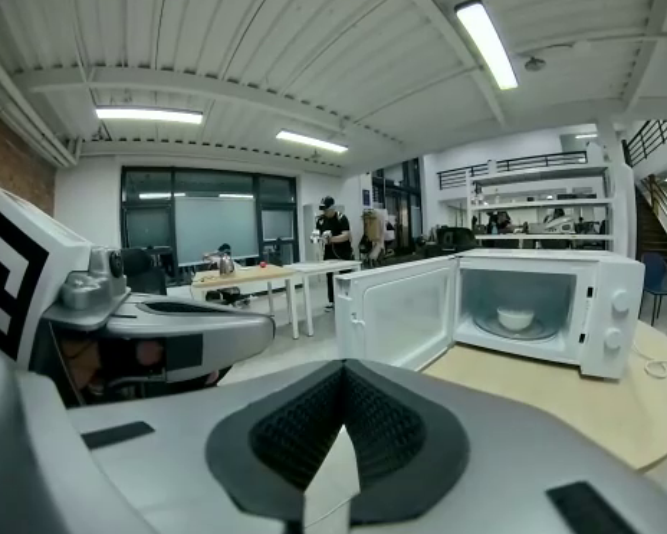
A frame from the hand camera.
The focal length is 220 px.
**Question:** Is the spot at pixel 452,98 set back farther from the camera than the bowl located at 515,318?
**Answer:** yes

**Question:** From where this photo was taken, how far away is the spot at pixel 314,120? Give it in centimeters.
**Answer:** About 265.1 cm.

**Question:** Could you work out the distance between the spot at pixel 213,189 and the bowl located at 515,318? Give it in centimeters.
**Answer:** Looks like 481.5 cm.

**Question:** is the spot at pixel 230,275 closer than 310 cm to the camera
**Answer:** yes

